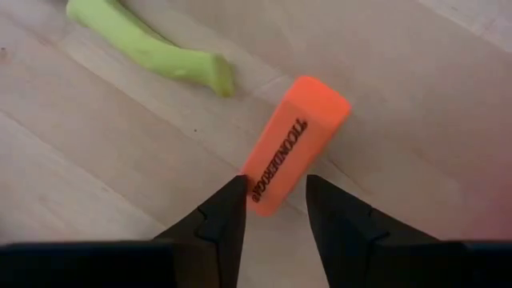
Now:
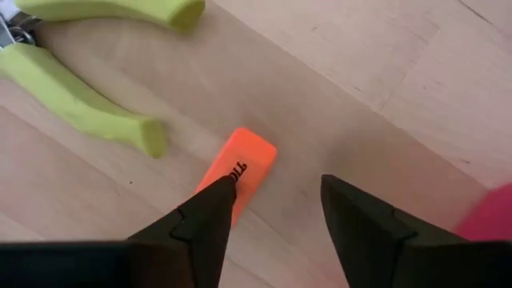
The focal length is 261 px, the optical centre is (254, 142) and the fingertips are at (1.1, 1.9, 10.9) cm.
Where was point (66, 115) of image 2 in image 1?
[135, 52]
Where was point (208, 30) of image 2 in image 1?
out of view
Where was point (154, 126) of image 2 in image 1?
[223, 61]
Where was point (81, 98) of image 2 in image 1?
[150, 34]
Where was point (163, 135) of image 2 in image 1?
[232, 72]
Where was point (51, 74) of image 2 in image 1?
[120, 12]
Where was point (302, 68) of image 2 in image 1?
out of view
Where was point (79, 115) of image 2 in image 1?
[148, 50]
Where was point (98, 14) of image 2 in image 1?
out of view
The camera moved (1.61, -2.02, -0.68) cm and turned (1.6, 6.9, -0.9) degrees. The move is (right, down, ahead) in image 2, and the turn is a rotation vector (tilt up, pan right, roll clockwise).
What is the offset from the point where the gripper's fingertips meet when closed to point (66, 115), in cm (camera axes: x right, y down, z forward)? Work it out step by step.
Match in image 1: (135, 52)
Lens distortion: small
Corrected for the turn = (135, 52) rotated by (-1.6, -6.9, 0.9) degrees = (98, 52)
Shift in y = 52 − 115 = -63 px
Pixels from centre = 52 − 142 = -90 px
Depth = (focal length × move down − pixels from centre × move ahead) / shift = (261 × (-2.02) − (-90) × (-0.68)) / (-63) = (-527.22 − 61.2) / (-63) = -588.42 / (-63) = 9.3 cm
Right of the camera = (x − centre x) × depth / focal length = (66 − 254) × 9.3 / 261 = -6.7 cm
Down from the camera = (y − centre y) × depth / focal length = (115 − 142) × 9.3 / 261 = -1.0 cm
Offset = (right, down, depth) − fingertips = (-6.7, -1.0, 9.3) − (1.1, 1.9, 10.9) = (-7.8, -2.9, -1.6) cm
Between the fingers? no
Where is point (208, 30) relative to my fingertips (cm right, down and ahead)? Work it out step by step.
Match in image 1: out of view, so can't triangulate
Depth by eye ≈ 10.2 cm
Right of the camera = (x − centre x) × depth / focal length = (208 − 254) × 10.2 / 261 = -1.8 cm
Down from the camera = (y − centre y) × depth / focal length = (30 − 142) × 10.2 / 261 = -4.4 cm
Offset = (right, down, depth) − fingertips = (-1.8, -4.4, 10.2) − (1.1, 1.9, 10.9) = (-2.9, -6.3, -0.7) cm
Between the fingers? no
